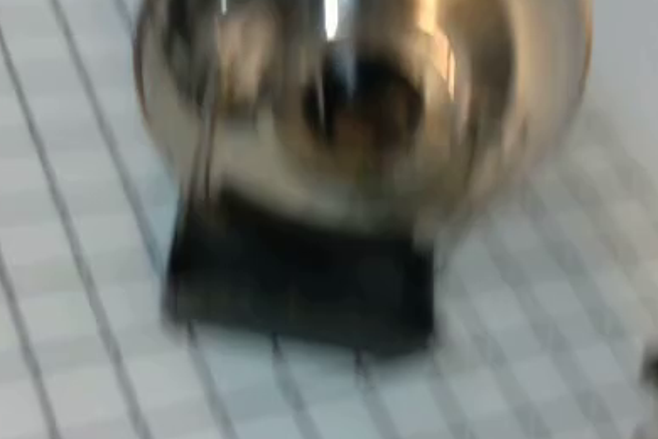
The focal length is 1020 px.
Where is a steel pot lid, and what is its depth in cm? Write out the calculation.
Location: (363, 70)
Edge pixels: (137, 75), (584, 75)
Apparent size = 584 - 137 = 447 px
Real size ≈ 21.0 cm
Depth = focal length × real size / apparent size = 1020 × 21.0 / 447 = 47.9 cm
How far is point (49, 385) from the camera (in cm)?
49.8
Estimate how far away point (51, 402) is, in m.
0.494
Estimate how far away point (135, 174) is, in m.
0.586
